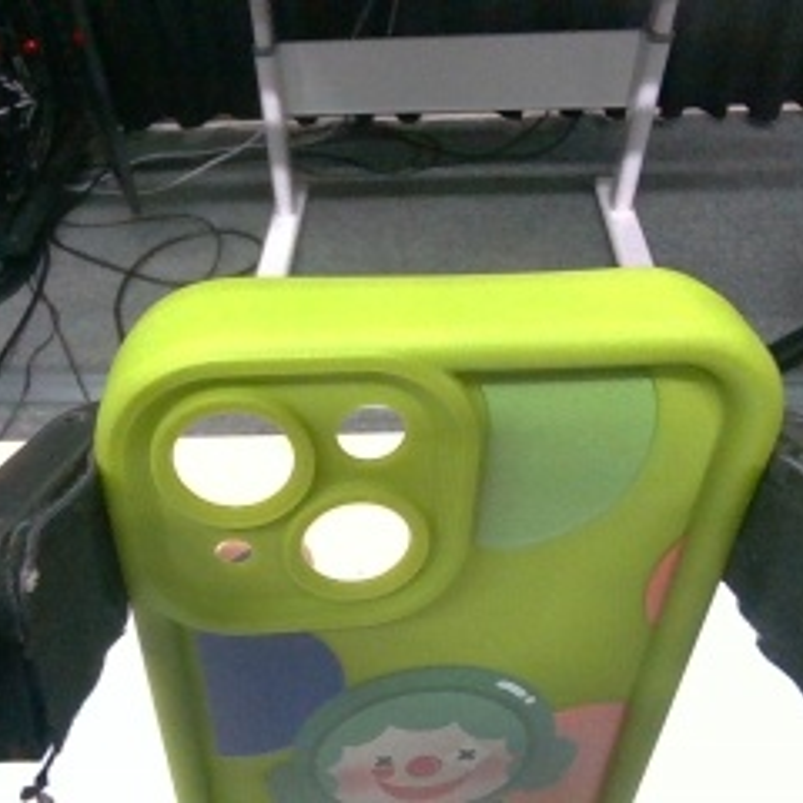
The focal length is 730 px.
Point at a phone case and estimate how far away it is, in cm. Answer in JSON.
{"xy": [419, 587], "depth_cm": 8.2}
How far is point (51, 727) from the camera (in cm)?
7.0
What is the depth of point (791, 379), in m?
1.27
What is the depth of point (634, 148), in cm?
148.8
